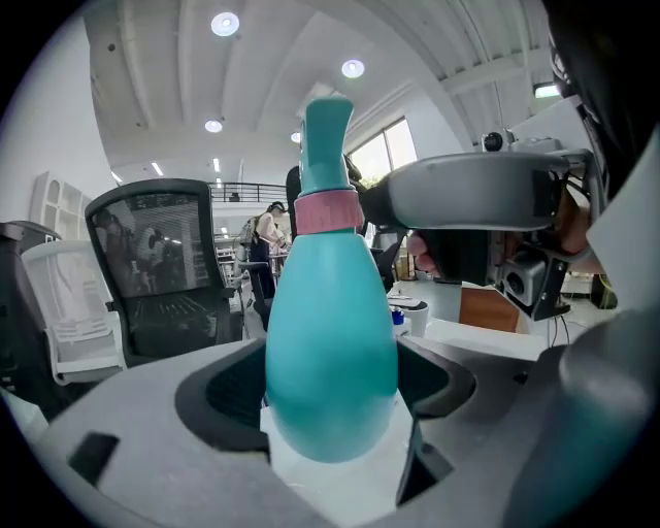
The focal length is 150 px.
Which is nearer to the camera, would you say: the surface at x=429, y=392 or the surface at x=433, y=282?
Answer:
surface at x=429, y=392
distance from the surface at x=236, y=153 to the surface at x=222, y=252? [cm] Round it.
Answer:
351
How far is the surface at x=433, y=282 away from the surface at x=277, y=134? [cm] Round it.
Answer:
660
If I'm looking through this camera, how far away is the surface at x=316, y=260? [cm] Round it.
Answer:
6
